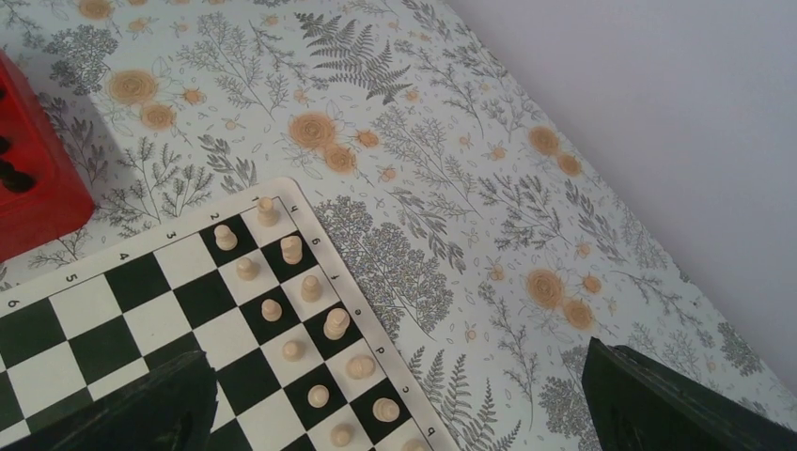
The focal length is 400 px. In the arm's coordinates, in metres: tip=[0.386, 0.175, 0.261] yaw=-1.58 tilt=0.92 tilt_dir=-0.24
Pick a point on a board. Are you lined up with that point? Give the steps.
Board: pixel (153, 300)
Going straight down, the gripper lands at: (326, 404)
Error right in the picture ≈ -0.140 m
Error up in the picture ≈ 0.074 m
Picture right, in the arm's axes = (cos(yaw), sin(yaw)) = (cos(-1.58), sin(-1.58)) = (-0.009, -1.000)
Picture up, in the arm's axes = (-sin(yaw), cos(yaw)) = (1.000, -0.009)
Move = error right · picture right + error up · picture up = -0.140 · (-0.009, -1.000) + 0.074 · (1.000, -0.009) = (0.075, 0.139) m
Target = tip + move = (0.386, 0.175) + (0.075, 0.139) = (0.461, 0.314) m
Length of the move = √(0.075² + 0.139²) = 0.158 m
Lined up (within 0.02 m)? 0.158 ≥ 0.02, so no
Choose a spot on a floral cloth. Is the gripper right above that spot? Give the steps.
Floral cloth: pixel (209, 96)
Going straight down, the gripper lands at: (326, 404)
Error right in the picture ≈ -0.137 m
Error up in the picture ≈ 0.277 m
Picture right, in the arm's axes = (cos(yaw), sin(yaw)) = (cos(-1.58), sin(-1.58)) = (-0.009, -1.000)
Picture up, in the arm's axes = (-sin(yaw), cos(yaw)) = (1.000, -0.009)
Move = error right · picture right + error up · picture up = -0.137 · (-0.009, -1.000) + 0.277 · (1.000, -0.009) = (0.278, 0.135) m
Target = tip + move = (0.386, 0.175) + (0.278, 0.135) = (0.664, 0.310) m
Length of the move = √(0.278² + 0.135²) = 0.309 m
Lined up (within 0.02 m)? 0.309 ≥ 0.02, so no
